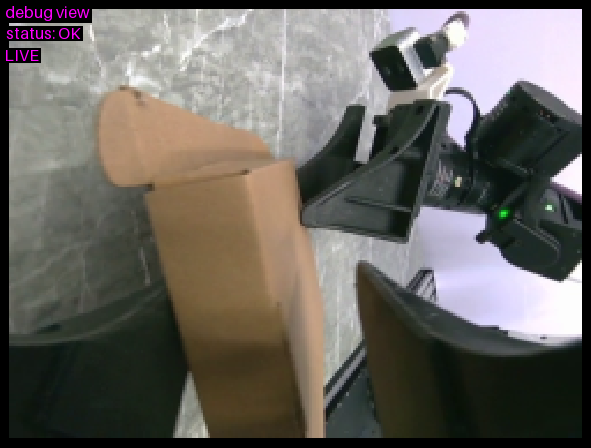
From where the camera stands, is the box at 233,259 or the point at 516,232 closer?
the box at 233,259
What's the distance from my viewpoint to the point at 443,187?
289 mm
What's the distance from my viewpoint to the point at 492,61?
616 mm
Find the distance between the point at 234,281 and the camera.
99 mm
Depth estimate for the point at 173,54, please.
234 mm
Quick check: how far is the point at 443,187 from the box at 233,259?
241 mm
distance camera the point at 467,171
296 mm
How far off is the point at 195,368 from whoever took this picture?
105 mm
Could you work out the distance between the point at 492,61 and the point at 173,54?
604 mm
